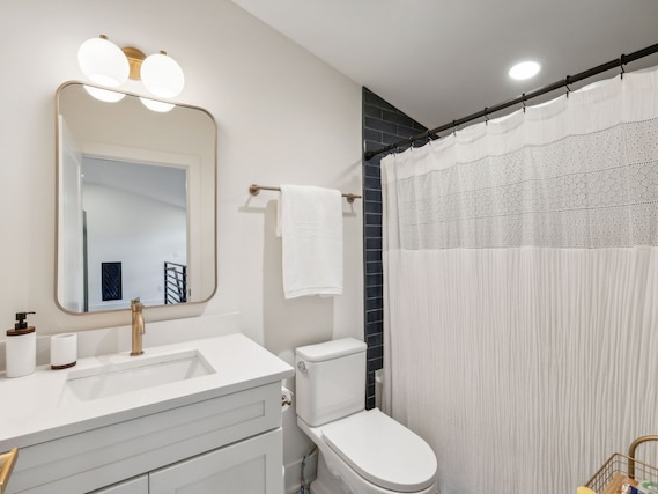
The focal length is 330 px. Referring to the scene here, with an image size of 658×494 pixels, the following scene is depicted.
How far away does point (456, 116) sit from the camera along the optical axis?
2.16m

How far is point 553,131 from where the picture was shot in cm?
126

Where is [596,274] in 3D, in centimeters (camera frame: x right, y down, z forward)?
(90, 9, 116)

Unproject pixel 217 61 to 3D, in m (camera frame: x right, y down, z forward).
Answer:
(-0.52, -0.87, 1.53)

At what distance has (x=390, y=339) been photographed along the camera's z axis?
6.51ft

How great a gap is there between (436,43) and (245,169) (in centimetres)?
111

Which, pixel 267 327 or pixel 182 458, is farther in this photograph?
pixel 267 327

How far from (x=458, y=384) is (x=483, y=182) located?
0.95m

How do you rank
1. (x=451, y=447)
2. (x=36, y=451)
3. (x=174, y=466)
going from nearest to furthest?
(x=36, y=451) → (x=174, y=466) → (x=451, y=447)

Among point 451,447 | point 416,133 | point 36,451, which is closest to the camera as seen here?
point 36,451

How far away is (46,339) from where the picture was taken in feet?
3.77

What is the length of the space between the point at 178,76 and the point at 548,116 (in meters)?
1.45

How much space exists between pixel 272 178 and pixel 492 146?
1.02 meters

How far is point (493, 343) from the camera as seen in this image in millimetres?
1468

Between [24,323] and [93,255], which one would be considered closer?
[24,323]

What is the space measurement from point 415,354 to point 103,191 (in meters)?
1.67

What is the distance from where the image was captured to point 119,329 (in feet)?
4.21

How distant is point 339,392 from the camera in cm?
171

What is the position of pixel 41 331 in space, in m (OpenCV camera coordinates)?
(-1.04, 0.31, 1.16)

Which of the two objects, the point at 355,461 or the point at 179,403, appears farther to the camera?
the point at 355,461

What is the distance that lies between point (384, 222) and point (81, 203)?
150 cm

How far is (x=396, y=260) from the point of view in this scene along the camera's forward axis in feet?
6.31

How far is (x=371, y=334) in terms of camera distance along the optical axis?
2.06m
